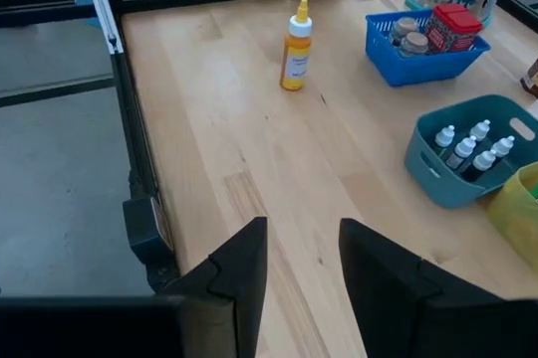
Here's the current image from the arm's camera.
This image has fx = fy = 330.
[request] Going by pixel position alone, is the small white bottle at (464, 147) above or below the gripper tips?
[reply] Above
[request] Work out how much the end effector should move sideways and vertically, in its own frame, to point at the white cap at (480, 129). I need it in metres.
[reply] Right by 0.233 metres; down by 0.026 metres
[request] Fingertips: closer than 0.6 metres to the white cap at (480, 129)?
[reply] Yes
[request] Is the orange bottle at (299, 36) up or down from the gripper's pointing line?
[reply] Up
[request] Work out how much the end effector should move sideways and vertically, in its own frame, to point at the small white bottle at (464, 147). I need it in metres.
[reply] Right by 0.200 metres; down by 0.040 metres
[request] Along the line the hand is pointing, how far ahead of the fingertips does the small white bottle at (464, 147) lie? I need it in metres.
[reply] 0.254 metres
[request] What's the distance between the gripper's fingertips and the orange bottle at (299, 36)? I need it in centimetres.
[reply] 34.1 centimetres
